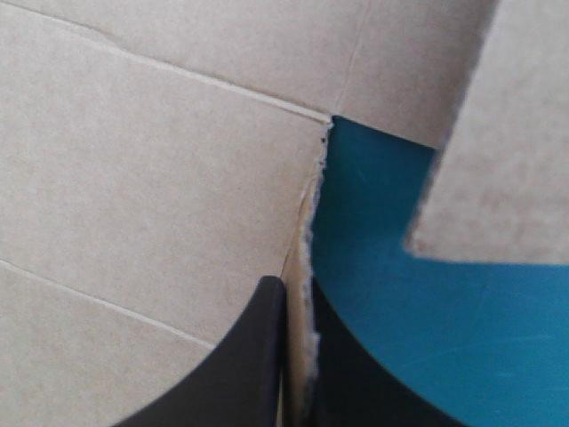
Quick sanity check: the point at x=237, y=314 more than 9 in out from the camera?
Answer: No
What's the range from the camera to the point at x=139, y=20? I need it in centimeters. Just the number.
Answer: 14.0
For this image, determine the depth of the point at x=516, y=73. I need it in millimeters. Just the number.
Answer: 114
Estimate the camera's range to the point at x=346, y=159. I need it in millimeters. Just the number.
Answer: 138
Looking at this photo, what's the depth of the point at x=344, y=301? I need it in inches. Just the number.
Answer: 6.2
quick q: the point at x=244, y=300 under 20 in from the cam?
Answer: Yes
